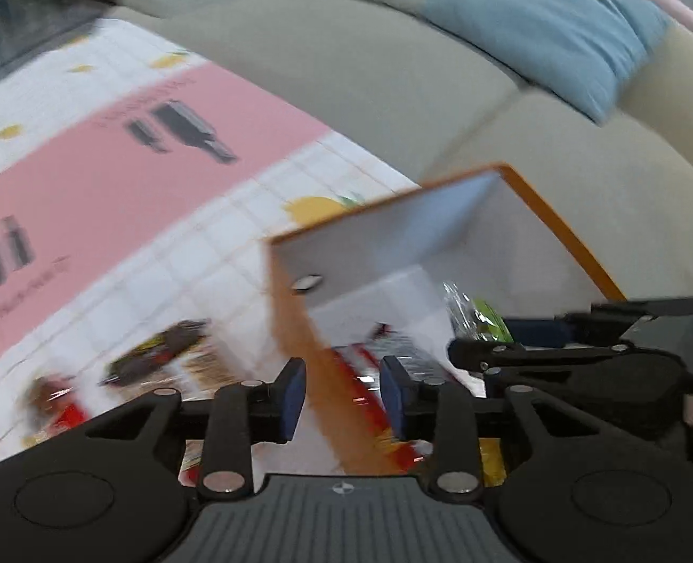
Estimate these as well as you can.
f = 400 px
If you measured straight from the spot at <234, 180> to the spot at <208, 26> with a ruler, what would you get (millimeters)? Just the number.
487
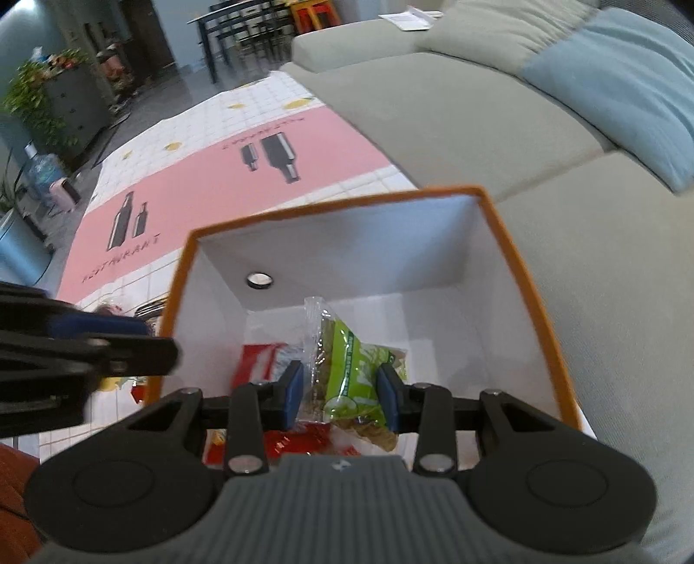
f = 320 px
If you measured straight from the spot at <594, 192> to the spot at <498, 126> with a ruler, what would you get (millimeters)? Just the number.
199
